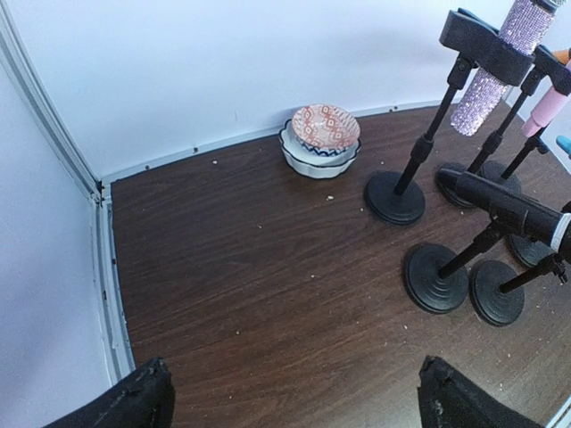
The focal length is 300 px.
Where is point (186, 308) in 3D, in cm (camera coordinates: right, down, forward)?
(-14.7, 11.6, 38.3)

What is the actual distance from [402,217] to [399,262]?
76 mm

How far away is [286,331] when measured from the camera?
376 millimetres

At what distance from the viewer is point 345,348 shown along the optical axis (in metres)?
0.368

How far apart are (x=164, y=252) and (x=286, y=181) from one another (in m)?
0.231

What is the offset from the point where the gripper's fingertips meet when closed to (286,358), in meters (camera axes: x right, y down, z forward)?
(-0.010, 0.120, 0.265)

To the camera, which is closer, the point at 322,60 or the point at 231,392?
the point at 231,392

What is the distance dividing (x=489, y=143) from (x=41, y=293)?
683mm

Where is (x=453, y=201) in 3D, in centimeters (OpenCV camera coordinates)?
(29.5, -3.9, 50.1)

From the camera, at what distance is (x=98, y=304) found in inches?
15.87

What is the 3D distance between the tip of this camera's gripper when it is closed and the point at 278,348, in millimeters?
293

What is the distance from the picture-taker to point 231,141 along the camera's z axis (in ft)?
1.852

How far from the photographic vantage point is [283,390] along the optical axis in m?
0.336

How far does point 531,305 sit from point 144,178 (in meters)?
0.734

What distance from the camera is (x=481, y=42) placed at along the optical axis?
0.222 m

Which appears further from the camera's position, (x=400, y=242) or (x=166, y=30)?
(x=400, y=242)

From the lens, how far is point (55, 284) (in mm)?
306

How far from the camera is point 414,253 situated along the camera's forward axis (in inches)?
16.93

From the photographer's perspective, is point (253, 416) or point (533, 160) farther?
point (533, 160)

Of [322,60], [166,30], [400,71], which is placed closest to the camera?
[166,30]

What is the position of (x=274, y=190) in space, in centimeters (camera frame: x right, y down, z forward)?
(-3.2, -5.4, 49.5)

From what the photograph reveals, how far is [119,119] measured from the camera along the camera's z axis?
43.3 cm

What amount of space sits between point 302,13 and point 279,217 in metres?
0.338

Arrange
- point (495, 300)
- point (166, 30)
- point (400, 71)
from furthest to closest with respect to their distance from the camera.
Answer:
1. point (400, 71)
2. point (495, 300)
3. point (166, 30)

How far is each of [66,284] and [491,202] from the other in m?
0.537

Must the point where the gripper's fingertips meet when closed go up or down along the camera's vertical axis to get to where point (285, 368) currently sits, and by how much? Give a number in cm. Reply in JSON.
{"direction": "down", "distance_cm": 13.1}

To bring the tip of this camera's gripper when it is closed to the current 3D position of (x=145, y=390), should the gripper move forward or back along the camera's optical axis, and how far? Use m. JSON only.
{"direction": "back", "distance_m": 0.019}
